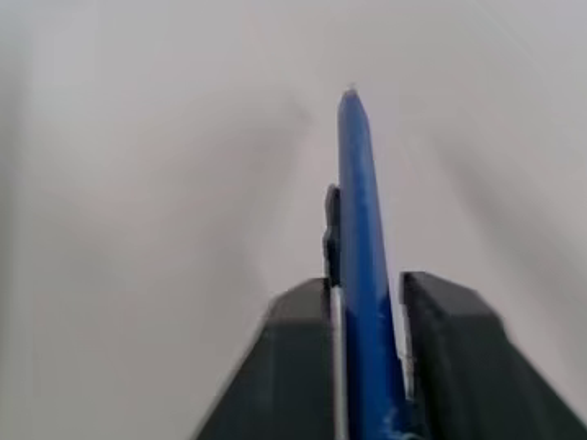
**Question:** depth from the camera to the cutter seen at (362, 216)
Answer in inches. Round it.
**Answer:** 4 inches

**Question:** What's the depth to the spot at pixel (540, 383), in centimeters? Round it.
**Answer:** 7 centimeters

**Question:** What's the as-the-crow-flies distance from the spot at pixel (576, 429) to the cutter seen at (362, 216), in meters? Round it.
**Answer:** 0.05 meters

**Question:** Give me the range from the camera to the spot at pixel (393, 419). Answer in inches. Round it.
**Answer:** 3 inches

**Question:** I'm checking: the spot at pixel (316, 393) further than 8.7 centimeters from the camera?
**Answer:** No

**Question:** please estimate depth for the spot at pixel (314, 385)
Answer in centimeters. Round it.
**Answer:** 7 centimeters

